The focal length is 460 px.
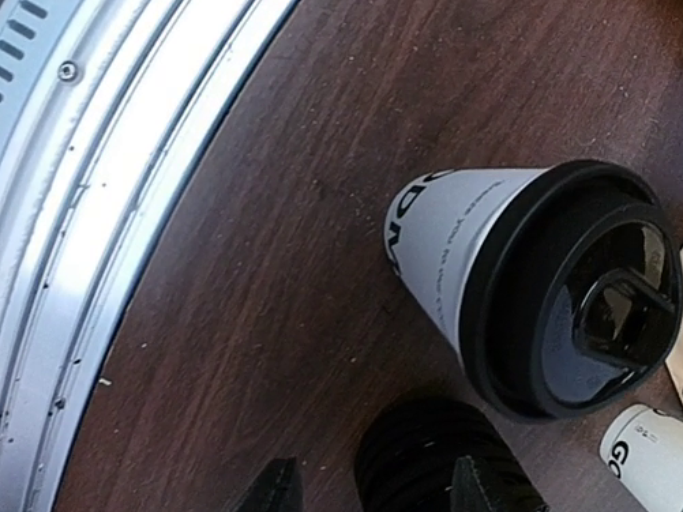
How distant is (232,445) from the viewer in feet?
0.806

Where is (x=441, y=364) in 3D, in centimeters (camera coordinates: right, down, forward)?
(5.8, 6.4, 26.3)

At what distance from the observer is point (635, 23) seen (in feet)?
0.777

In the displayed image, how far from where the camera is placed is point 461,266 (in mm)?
129

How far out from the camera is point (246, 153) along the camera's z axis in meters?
0.208

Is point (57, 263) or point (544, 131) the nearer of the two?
point (57, 263)

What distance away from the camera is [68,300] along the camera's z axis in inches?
8.02

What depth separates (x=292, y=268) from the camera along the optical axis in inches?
8.94

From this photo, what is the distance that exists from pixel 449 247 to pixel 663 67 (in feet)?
0.837

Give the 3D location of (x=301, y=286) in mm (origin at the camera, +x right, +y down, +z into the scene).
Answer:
(-20, 15, 231)

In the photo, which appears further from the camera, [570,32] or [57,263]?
[570,32]

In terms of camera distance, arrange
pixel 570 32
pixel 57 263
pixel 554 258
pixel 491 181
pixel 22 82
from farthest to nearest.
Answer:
1. pixel 570 32
2. pixel 57 263
3. pixel 22 82
4. pixel 491 181
5. pixel 554 258

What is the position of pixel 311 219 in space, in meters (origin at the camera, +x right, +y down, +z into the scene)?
(-0.014, -0.017, 0.223)

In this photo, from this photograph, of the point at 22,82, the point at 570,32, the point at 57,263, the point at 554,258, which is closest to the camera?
the point at 554,258

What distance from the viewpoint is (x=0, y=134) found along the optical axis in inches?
6.84

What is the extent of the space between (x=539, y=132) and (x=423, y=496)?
0.201 meters

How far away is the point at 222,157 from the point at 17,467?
0.754ft

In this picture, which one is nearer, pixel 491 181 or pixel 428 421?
pixel 491 181

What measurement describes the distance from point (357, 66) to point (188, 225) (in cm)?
11.0

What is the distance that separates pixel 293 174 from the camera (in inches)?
8.47

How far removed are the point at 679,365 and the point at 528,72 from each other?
0.273m

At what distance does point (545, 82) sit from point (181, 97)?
19.5 centimetres

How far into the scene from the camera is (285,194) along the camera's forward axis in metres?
0.217
